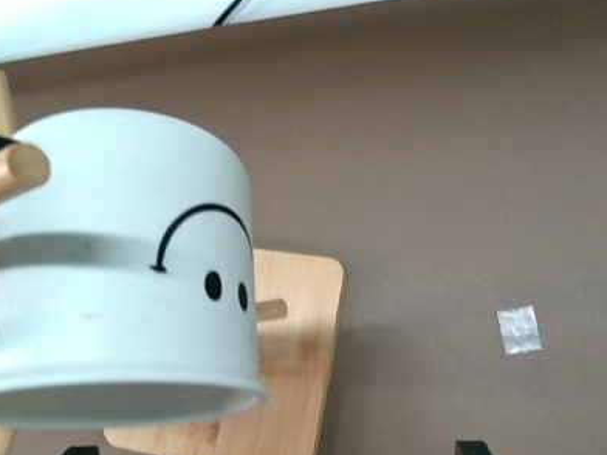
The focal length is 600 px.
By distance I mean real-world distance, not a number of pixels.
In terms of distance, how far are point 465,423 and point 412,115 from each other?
23.2 cm

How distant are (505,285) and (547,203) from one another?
0.067 metres

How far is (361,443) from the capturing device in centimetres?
40.6

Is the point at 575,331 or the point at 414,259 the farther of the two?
the point at 414,259

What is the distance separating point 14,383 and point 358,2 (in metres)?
0.453

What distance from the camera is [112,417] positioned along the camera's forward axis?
0.218 m

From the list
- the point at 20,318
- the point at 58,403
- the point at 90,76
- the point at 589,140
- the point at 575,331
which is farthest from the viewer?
the point at 90,76

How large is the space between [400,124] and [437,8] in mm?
108

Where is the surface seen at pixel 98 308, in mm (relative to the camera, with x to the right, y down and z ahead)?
(-53, 21, 156)

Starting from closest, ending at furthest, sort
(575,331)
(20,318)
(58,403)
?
(20,318), (58,403), (575,331)

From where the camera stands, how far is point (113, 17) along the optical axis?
22.86 inches

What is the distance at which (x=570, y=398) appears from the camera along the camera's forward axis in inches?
15.04

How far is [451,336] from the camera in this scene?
412 mm

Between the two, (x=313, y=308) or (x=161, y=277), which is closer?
(x=161, y=277)

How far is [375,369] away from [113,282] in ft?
0.953

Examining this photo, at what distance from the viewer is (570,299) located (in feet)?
1.312

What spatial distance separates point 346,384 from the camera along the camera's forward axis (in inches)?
16.56

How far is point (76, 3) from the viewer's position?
0.598 meters

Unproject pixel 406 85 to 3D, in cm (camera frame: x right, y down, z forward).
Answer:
(8.2, -11.3, 47.8)

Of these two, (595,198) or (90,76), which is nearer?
(595,198)

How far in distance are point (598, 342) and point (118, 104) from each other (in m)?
0.435

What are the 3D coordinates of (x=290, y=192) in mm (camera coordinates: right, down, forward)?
(-10, -27, 476)

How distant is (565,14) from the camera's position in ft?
1.517
